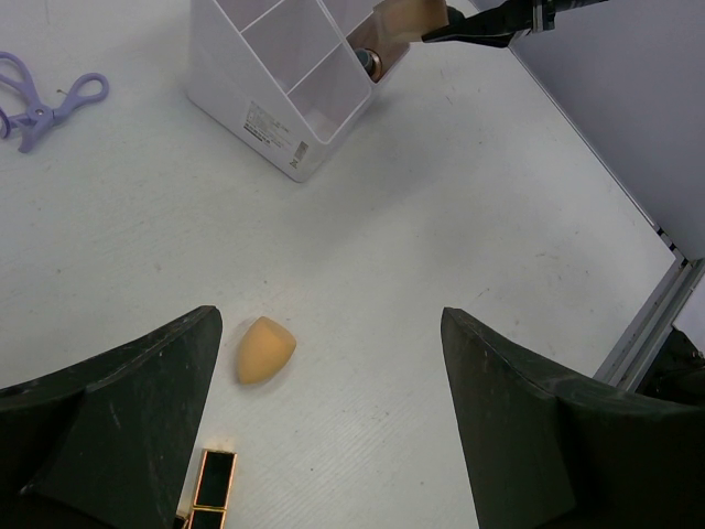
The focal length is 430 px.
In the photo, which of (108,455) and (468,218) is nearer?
(108,455)

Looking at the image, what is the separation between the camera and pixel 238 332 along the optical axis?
0.361m

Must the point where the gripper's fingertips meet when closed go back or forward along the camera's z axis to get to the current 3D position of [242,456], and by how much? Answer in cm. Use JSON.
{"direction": "forward", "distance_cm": 18.0}

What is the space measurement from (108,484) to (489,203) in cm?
51.0

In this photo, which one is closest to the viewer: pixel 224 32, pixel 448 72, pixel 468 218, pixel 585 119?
pixel 224 32

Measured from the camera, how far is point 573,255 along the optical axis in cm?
55.1

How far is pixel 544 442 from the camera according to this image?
0.238ft

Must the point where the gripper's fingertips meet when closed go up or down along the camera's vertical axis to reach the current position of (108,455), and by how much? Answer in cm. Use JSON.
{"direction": "down", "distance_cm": 1.9}

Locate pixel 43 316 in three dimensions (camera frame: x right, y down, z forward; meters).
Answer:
(-0.219, 0.035, 0.311)

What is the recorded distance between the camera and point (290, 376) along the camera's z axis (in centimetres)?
36.4

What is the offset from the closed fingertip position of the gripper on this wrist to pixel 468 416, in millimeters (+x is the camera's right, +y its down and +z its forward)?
(39, 24, -31)

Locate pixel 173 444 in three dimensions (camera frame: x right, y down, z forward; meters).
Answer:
(-0.044, 0.046, 0.112)

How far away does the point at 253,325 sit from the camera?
1.127ft

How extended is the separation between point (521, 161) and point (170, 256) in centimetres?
45.8

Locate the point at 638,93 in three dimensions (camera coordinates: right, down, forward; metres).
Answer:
(0.429, -0.256, 0.624)

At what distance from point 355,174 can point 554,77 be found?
44.8cm

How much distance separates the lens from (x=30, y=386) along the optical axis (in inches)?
3.15

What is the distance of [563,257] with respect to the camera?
0.542 meters

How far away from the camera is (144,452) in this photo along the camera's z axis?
0.096 m

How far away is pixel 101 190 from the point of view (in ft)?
1.175

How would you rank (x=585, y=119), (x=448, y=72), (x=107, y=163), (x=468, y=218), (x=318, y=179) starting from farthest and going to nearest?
(x=585, y=119) > (x=448, y=72) > (x=468, y=218) > (x=318, y=179) > (x=107, y=163)

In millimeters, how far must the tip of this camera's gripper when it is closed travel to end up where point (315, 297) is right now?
250

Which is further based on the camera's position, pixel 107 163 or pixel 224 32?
pixel 107 163

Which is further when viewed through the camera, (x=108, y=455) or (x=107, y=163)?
(x=107, y=163)

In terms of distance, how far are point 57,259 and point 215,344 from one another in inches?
10.02

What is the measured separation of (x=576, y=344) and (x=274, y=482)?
0.373m

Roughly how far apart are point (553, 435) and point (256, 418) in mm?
307
